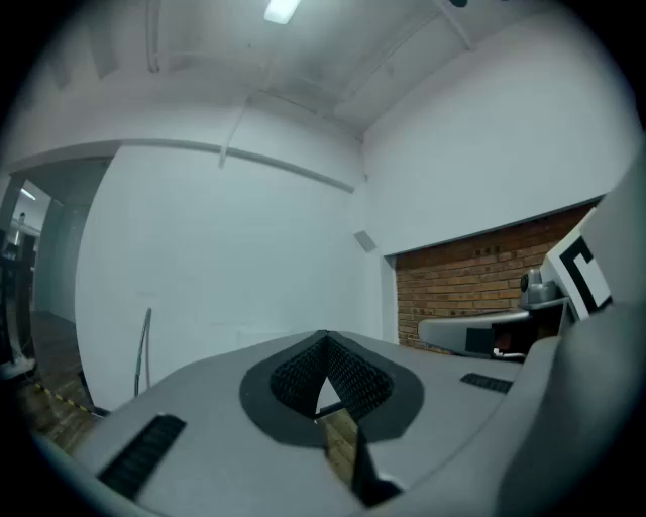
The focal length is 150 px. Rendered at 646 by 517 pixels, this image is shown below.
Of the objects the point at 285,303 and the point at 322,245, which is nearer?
the point at 285,303

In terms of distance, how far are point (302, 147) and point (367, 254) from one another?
1158 mm

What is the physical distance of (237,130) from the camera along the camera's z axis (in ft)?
3.013

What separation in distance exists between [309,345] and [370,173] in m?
1.782

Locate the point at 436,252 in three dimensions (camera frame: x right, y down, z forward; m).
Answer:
(0.872, -0.034, 1.034)

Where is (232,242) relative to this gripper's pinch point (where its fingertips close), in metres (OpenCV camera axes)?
(-0.590, -0.145, 0.771)

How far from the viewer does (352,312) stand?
123.1cm

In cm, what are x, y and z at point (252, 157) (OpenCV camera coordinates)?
(-55.9, -78.5, 100.3)

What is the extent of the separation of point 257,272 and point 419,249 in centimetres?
125.6

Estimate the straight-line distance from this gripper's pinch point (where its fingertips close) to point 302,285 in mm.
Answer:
977

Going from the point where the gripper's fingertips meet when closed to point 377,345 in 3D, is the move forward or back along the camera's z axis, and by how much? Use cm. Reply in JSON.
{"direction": "back", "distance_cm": 2.8}

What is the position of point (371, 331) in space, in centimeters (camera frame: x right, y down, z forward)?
(42.0, 66.1, 124.3)

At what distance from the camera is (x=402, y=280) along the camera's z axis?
127.9cm

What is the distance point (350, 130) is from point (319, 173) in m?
0.997

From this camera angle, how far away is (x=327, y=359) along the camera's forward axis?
0.098m

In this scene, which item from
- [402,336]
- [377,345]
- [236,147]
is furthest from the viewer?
[402,336]

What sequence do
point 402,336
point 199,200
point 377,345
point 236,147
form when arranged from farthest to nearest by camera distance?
point 402,336 → point 236,147 → point 199,200 → point 377,345

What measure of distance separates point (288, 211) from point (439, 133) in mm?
1392

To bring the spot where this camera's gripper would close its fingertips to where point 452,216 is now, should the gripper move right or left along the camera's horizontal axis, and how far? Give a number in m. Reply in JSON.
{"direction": "right", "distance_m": 0.855}

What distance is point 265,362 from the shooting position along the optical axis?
64mm

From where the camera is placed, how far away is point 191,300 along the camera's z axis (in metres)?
0.707

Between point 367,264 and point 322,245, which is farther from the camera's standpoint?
point 367,264

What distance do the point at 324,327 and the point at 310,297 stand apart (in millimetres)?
260

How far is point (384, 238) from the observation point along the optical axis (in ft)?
4.292

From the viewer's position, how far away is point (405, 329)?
1.179 meters

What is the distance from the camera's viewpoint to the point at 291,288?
1.018m
